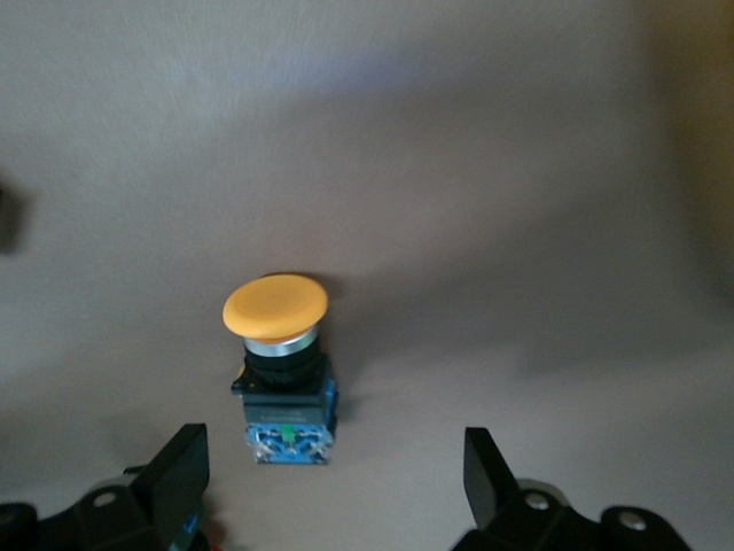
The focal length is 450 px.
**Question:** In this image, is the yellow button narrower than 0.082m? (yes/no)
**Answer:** yes

